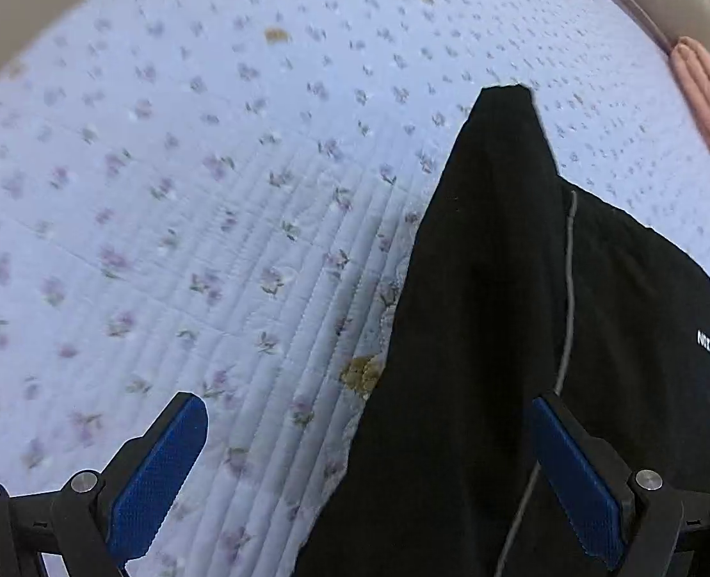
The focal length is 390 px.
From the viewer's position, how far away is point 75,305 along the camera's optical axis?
0.517 feet

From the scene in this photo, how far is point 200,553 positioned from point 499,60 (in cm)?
48.2

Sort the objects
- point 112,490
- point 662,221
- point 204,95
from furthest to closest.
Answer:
1. point 662,221
2. point 204,95
3. point 112,490

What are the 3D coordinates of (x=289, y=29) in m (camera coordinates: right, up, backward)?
(-0.054, 0.204, -0.261)

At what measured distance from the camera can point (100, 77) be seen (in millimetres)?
196

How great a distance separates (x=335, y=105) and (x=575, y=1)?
2.651 ft

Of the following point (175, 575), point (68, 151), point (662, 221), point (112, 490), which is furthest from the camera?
point (662, 221)

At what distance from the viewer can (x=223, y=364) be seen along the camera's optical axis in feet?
0.580

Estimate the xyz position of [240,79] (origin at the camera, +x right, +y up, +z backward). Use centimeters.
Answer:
(-7.8, 13.9, -23.0)

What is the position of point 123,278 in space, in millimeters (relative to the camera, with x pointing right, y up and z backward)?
(-114, 4, -171)

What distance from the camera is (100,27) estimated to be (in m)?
0.205

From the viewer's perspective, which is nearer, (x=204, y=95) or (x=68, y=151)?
(x=68, y=151)

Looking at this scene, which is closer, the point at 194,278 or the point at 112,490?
the point at 112,490

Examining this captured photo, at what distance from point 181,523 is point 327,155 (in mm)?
217

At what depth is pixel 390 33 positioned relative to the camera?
11.87 inches

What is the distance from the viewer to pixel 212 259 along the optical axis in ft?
0.624

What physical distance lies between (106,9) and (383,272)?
0.308 meters

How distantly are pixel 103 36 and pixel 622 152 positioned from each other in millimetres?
569

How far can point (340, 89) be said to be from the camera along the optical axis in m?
0.256

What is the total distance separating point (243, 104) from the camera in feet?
0.738

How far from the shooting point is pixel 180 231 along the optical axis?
0.188 m

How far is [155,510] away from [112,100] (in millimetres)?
234

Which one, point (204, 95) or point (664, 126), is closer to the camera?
point (204, 95)
